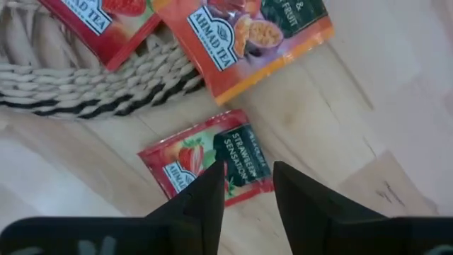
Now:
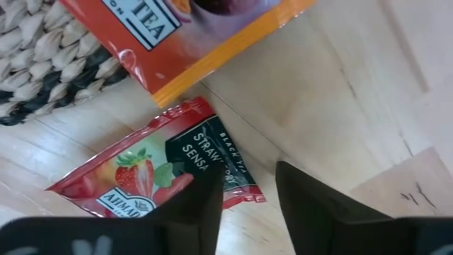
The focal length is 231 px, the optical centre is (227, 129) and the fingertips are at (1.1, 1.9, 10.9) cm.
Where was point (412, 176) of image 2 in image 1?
[380, 175]
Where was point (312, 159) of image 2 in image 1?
[308, 156]
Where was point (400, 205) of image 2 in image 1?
[378, 202]
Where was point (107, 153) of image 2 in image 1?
[178, 136]
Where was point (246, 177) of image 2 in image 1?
[265, 170]
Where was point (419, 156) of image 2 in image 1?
[381, 157]
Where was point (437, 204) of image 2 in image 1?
[404, 202]
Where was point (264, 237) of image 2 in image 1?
[274, 230]
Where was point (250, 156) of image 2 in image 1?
[268, 152]
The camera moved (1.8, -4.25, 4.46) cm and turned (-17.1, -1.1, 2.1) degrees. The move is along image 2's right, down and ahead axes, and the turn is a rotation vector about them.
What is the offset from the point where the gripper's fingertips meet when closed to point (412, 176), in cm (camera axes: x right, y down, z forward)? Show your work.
Same point in image 1: (380, 175)
Lens distortion: small
Without the rotation = (380, 175) rotated by (17.1, 1.1, -2.1) degrees = (385, 100)
Shift in y = 100 - 176 = -76 px
Pixels from centre = 100 - 129 = -29 px
Depth = (focal length · move down - pixels from centre · move ahead) / shift = (231 · (-4.25) - (-29) · 4.46) / (-76) = (-981.75 - (-129.34)) / (-76) = -852.41 / (-76) = 11.2 cm
Right of the camera = (x - centre x) · depth / focal length = (412 - 227) · 11.2 / 231 = 9.0 cm
Down from the camera = (y - centre y) · depth / focal length = (176 - 129) · 11.2 / 231 = 2.3 cm
From the fingertips = (right, down, depth) - fingertips = (9.0, 2.3, 11.2) - (1.1, 1.9, 10.9) = (7.9, 0.4, 0.3) cm
Would closing now pinch that exact spot? no
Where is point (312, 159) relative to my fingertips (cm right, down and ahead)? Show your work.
Same point in image 1: (308, 156)
Lens distortion: small
Without the rotation = (308, 156) rotated by (17.1, 1.1, -2.1) degrees = (314, 83)
Shift in y = 83 - 159 = -76 px
Pixels from centre = 83 - 129 = -46 px
Depth = (focal length · move down - pixels from centre · move ahead) / shift = (231 · (-4.25) - (-46) · 4.46) / (-76) = (-981.75 - (-205.16)) / (-76) = -776.59 / (-76) = 10.2 cm
Right of the camera = (x - centre x) · depth / focal length = (312 - 227) · 10.2 / 231 = 3.8 cm
Down from the camera = (y - centre y) · depth / focal length = (159 - 129) · 10.2 / 231 = 1.3 cm
From the fingertips = (right, down, depth) - fingertips = (3.8, 1.3, 10.2) - (1.1, 1.9, 10.9) = (2.7, -0.6, -0.7) cm
Would closing now pinch that exact spot? maybe
